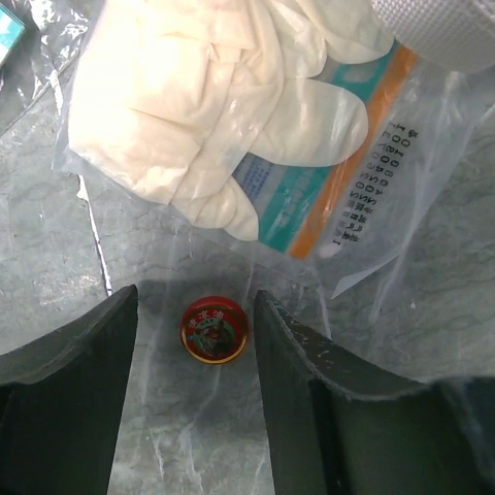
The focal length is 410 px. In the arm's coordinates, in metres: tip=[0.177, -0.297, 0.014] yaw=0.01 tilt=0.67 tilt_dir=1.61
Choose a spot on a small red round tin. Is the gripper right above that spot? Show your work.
Small red round tin: pixel (215, 331)
Spot straight below the gripper: (195, 293)
Offset right in the picture ~ 0.008 m
Offset up in the picture ~ -0.013 m
Picture right, in the arm's axes = (cos(yaw), sin(yaw)) = (cos(0.01), sin(0.01)) = (1.000, 0.010)
Picture up, in the arm's axes = (-sin(yaw), cos(yaw)) = (-0.010, 1.000)
Move = offset right * picture right + offset up * picture up = 0.008 * (1.000, 0.010) + (-0.013) * (-0.010, 1.000) = (0.008, -0.013) m
Goal = tip + move = (0.177, -0.297) + (0.008, -0.013) = (0.185, -0.310) m
Distance to move = sqrt(0.008**2 + (-0.013)**2) = 0.015 m
Lined up (within 0.02 m)? 0.015 < 0.02, so yes
